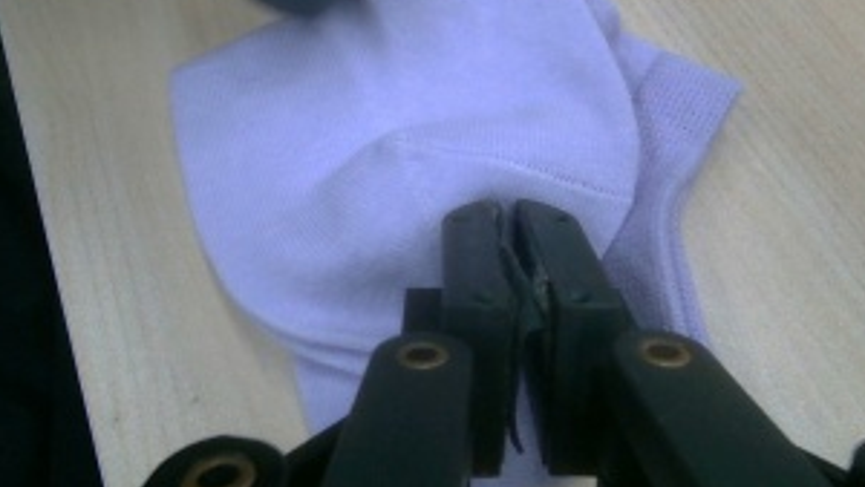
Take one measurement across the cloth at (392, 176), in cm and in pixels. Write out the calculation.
Physical size ≈ 10.8 cm
Edge pixels: (196, 226), (735, 90)
Size in pixels = √((735 - 196)² + (226 - 90)²) = 556 px
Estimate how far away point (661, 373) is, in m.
0.062
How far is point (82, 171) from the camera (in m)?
0.141
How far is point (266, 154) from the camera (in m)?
0.112
